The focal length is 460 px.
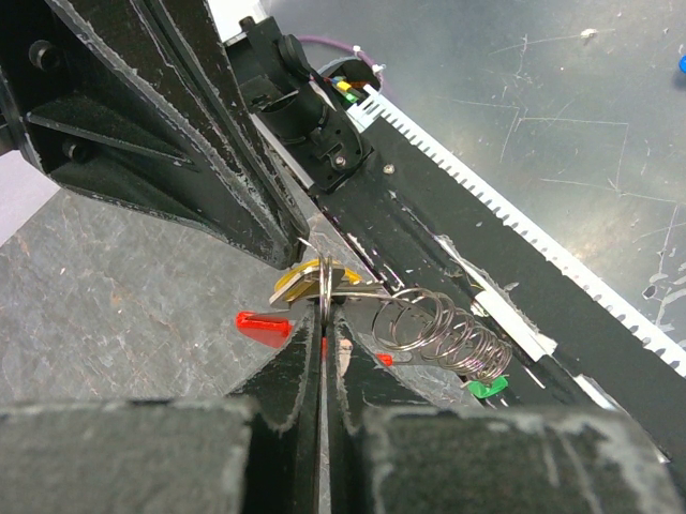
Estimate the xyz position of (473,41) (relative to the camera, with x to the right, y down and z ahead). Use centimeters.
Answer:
(13.6, -22.6, 48.7)

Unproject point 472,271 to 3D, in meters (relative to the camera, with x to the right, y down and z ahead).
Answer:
(0.110, 0.013, 0.401)

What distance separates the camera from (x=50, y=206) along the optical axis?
69.2 centimetres

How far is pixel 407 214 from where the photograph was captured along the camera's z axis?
446 mm

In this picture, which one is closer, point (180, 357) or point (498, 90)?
point (498, 90)

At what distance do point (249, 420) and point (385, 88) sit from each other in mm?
521

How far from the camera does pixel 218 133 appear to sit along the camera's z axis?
0.114 metres

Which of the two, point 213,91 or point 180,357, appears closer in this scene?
point 213,91

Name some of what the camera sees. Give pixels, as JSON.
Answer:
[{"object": "red tag", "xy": [263, 327]}, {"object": "green key", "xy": [488, 386]}]

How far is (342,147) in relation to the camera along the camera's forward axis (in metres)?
0.494

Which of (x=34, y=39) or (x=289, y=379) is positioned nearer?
(x=289, y=379)

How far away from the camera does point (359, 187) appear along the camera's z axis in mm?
478

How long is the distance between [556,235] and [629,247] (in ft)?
0.171

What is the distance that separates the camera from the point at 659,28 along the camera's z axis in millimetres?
413

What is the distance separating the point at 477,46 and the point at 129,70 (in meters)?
0.462

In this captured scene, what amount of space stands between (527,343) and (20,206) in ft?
2.499

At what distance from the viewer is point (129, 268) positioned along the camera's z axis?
574mm

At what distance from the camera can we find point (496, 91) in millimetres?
455
